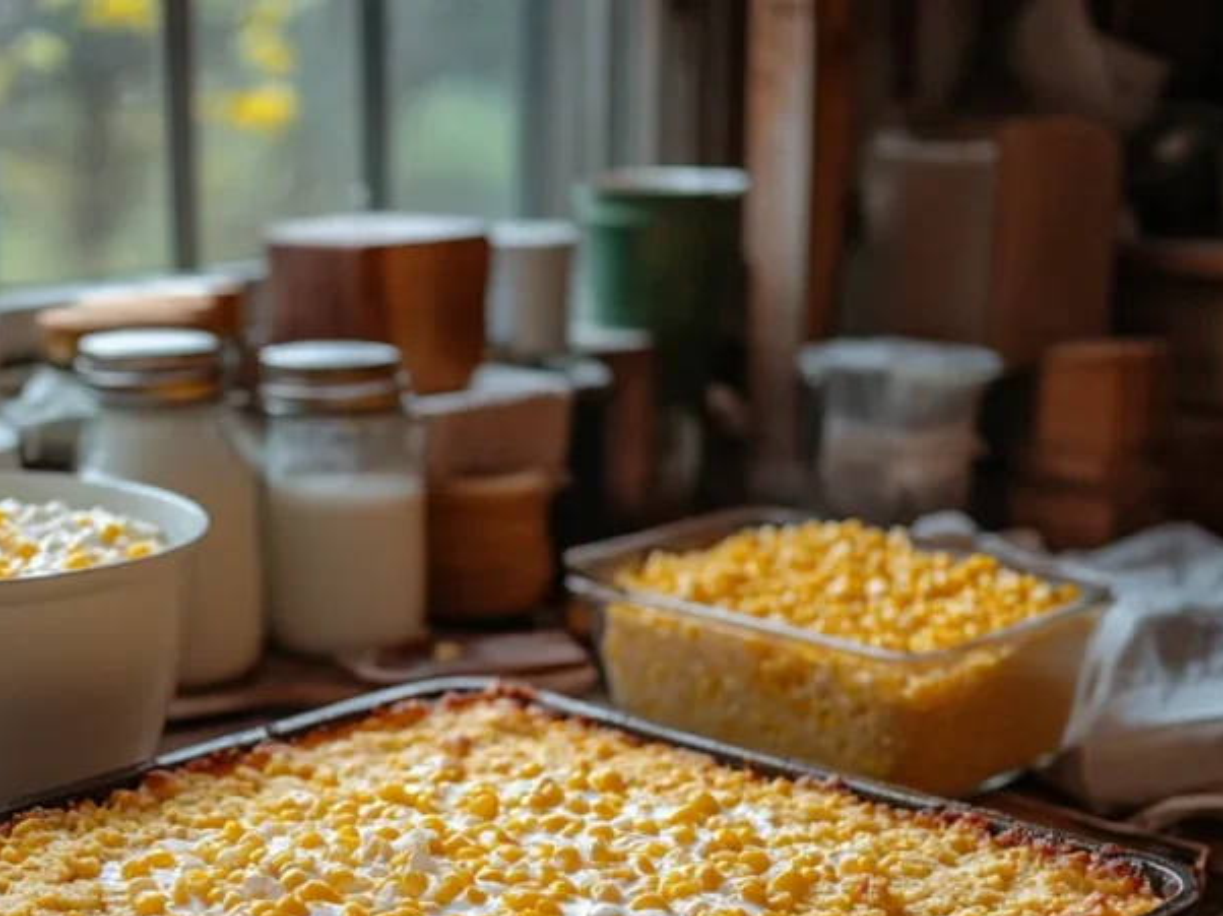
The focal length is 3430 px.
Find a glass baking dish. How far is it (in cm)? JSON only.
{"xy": [831, 675], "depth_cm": 128.0}
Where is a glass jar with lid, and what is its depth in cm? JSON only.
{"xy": [187, 462], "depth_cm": 140.1}
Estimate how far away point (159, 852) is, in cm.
112.9
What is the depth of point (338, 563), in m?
1.461
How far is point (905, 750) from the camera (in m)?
1.265
